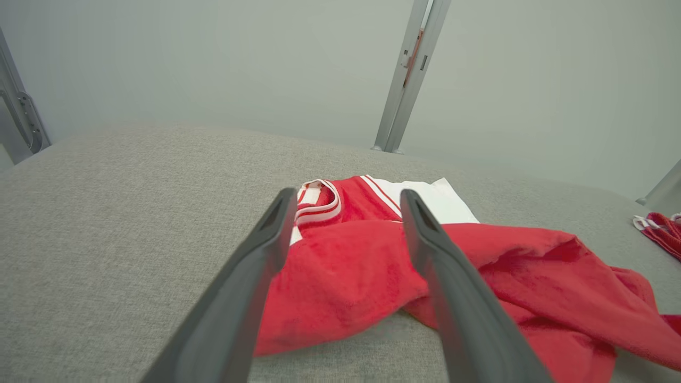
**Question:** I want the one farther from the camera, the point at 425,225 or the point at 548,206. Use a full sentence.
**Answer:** Comparing the point at 548,206 and the point at 425,225, the more distant object is the point at 548,206.

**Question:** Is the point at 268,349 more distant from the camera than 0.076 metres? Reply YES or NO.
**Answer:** YES

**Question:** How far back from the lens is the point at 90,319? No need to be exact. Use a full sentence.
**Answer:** The scene depth at the point at 90,319 is 0.16 metres.

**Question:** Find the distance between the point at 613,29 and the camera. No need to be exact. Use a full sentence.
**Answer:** In this image, the depth of the point at 613,29 is roughly 0.60 metres.

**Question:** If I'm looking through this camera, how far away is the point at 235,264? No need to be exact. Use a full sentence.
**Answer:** The point at 235,264 is at a depth of 0.07 metres.

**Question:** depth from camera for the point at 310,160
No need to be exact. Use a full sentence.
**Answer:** The point at 310,160 has a depth from the camera of 0.37 metres.

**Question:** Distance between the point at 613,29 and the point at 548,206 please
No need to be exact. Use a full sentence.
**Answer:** The 3D distance between the point at 613,29 and the point at 548,206 comes to 0.59 metres.

